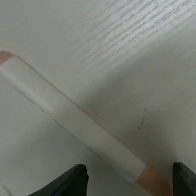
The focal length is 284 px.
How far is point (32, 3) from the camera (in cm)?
13.5
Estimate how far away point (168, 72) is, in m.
0.14
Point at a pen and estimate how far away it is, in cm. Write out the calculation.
Location: (75, 124)
Edge pixels: (79, 139), (94, 121)
Size in the image = √((94 − 79)² + (139 − 121)²) = 23 px
Actual size ≈ 1.3 cm
Depth = focal length × actual size / size in the image = 284 × 1.3 / 23 = 16.1 cm
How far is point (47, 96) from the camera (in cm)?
14.6
